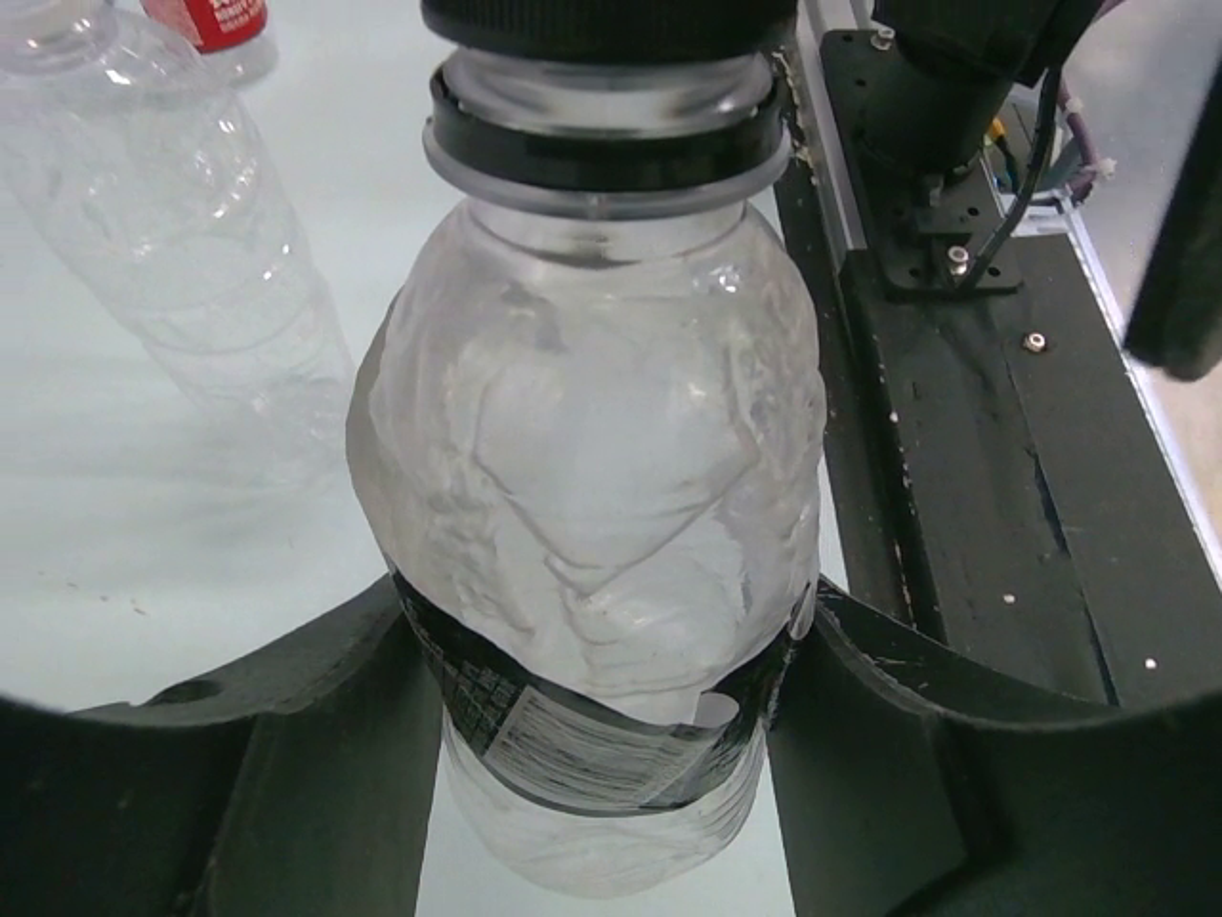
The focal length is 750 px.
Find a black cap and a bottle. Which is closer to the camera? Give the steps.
Black cap: at (545, 29), depth ≈ 5.6 cm
Bottle: at (138, 167), depth ≈ 18.1 cm
Compare the depths: 5.6 < 18.1
Answer: black cap
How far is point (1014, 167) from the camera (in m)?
0.404
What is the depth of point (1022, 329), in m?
0.359
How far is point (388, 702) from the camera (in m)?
0.101
